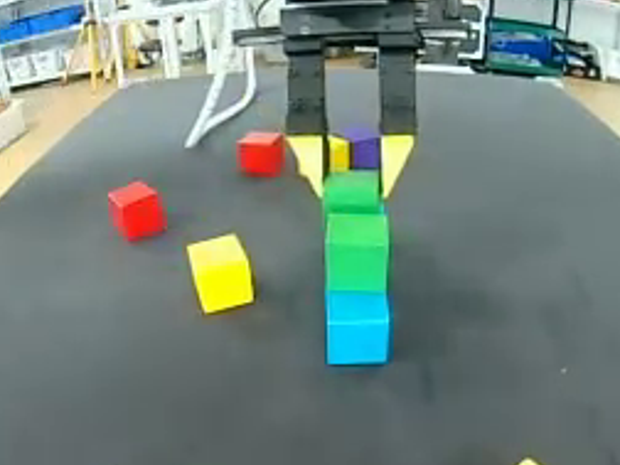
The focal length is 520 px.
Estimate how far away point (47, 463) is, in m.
0.212
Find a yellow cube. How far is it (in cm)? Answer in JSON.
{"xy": [220, 264], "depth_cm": 28.2}
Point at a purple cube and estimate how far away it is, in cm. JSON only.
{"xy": [360, 139], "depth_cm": 42.3}
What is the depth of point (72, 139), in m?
0.548
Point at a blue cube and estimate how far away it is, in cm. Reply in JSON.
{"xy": [355, 313], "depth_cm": 25.0}
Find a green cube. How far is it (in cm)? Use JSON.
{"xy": [355, 237], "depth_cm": 24.7}
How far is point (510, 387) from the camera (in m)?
0.249
